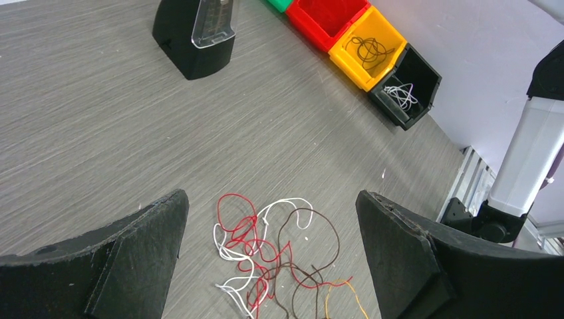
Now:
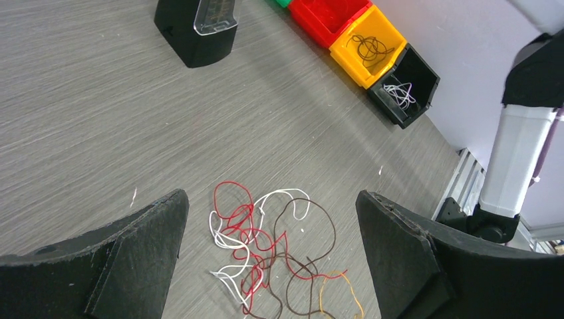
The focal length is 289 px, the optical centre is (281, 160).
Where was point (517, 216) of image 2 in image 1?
[524, 216]
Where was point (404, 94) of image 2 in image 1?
[405, 95]
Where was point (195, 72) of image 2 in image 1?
[195, 84]
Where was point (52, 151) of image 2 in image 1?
[57, 171]
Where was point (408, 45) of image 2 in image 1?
[408, 45]
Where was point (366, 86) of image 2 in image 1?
[366, 89]
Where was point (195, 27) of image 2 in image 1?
[192, 40]
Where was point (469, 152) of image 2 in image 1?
[473, 150]
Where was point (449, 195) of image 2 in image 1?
[454, 195]
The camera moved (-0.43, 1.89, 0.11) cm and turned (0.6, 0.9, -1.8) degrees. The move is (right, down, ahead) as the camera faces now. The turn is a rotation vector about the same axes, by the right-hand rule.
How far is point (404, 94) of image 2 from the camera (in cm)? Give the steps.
Same point in image 1: (405, 95)
Lens distortion: small
Corrected for the turn = (405, 95) rotated by (-0.6, -0.9, 1.8) degrees = (401, 102)
Disparity in y = 102 − 94 = 8 px, too small to triangulate
Estimated depth ≈ 67.4 cm
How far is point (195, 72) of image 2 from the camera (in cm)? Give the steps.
Same point in image 1: (195, 84)
Lens distortion: small
Corrected for the turn = (195, 84) rotated by (-0.6, -0.9, 1.8) degrees = (193, 84)
Disparity in y = 84 − 72 = 12 px
Pixels from centre = 84 − 160 = -76 px
Depth = (focal length × move down − pixels from centre × move ahead) / disparity = (289 × 1.89 − (-76) × 0.11) / 12 = (546.21 − (-8.36)) / 12 = 554.57 / 12 = 46.2 cm
